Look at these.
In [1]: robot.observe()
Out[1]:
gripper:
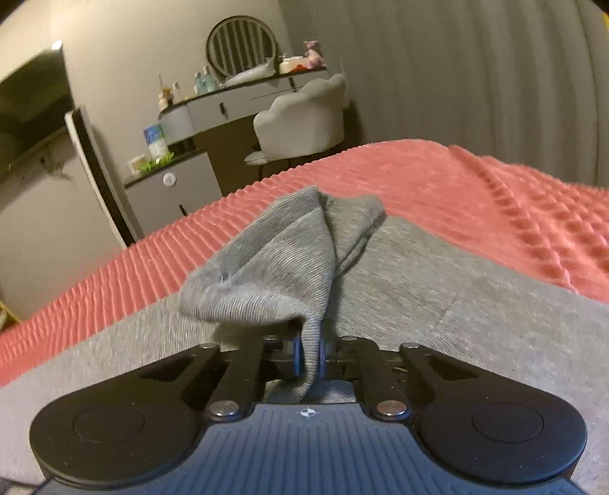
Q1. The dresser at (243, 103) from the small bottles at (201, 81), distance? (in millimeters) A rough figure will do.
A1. 353

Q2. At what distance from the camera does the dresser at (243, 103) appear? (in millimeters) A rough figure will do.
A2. 1157

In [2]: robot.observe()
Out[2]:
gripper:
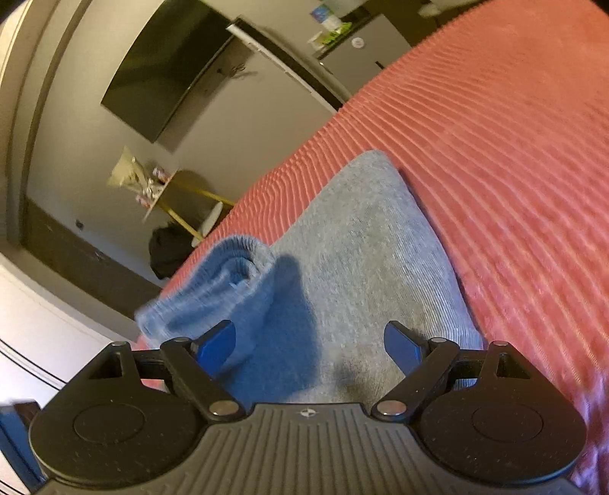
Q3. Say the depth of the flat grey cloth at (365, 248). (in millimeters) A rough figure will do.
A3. 212

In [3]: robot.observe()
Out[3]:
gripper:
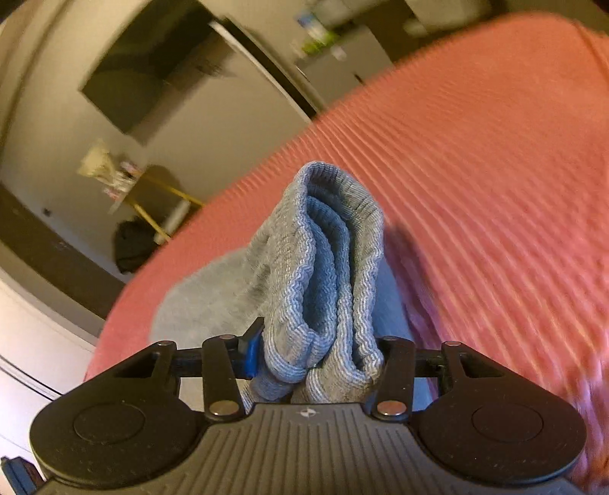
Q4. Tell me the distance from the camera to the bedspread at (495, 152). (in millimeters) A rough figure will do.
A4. 229

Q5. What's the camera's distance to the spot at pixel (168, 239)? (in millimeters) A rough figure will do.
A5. 1747

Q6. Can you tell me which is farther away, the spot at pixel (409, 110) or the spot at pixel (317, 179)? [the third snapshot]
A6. spot at pixel (409, 110)

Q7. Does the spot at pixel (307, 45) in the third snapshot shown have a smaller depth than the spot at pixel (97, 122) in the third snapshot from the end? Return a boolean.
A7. false

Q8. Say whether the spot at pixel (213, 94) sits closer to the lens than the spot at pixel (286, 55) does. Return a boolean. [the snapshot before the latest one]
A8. false

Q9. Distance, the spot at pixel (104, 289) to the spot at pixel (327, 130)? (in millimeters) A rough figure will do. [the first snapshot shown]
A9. 1109

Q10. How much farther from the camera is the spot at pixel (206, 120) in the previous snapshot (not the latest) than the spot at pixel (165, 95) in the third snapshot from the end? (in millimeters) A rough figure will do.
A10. 511

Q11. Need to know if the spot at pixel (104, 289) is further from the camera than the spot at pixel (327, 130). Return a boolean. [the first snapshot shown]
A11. false

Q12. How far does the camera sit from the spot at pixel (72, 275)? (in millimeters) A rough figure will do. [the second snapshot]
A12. 2471

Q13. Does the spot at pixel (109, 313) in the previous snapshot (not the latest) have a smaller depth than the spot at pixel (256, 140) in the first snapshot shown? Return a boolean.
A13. false

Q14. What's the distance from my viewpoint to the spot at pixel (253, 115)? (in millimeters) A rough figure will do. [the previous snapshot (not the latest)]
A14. 1708

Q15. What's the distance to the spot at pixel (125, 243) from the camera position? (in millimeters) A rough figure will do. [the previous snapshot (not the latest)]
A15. 2369

